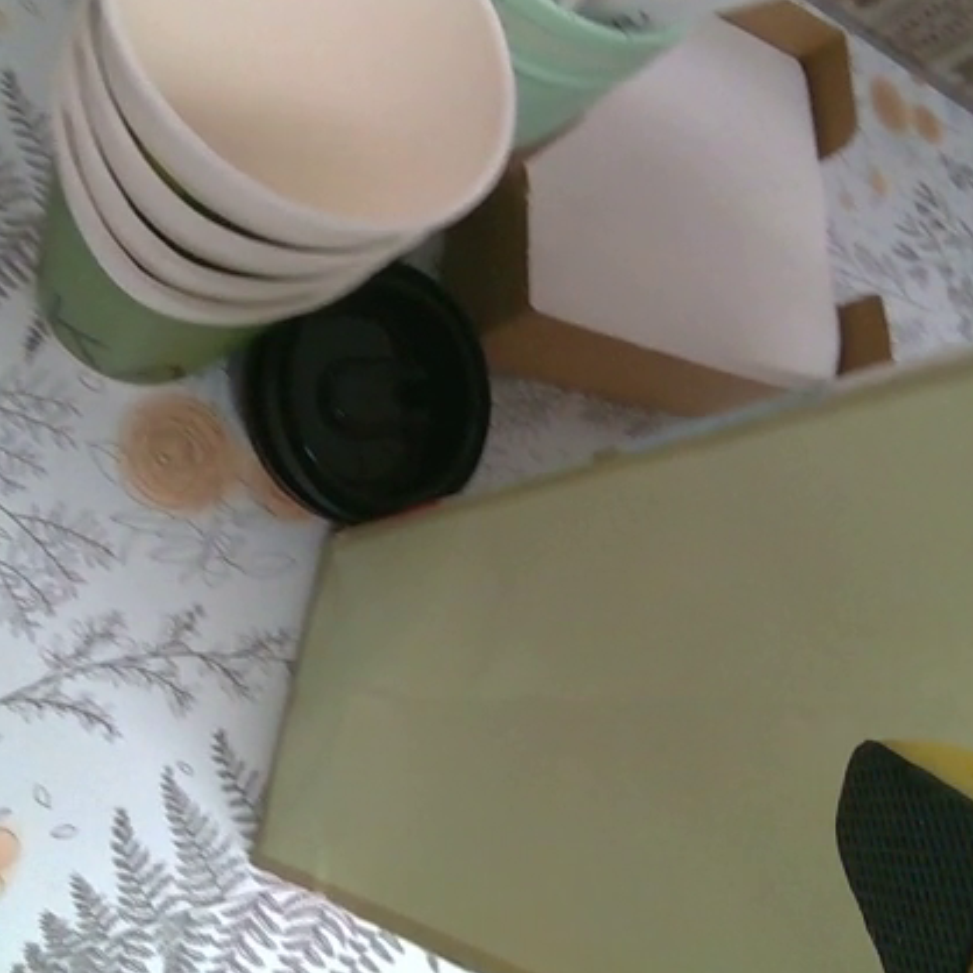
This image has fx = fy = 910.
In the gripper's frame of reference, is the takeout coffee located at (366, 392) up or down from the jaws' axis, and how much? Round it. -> It's 5 centimeters down.
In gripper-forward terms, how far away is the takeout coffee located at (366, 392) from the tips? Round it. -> The takeout coffee located at (366, 392): 23 centimeters.
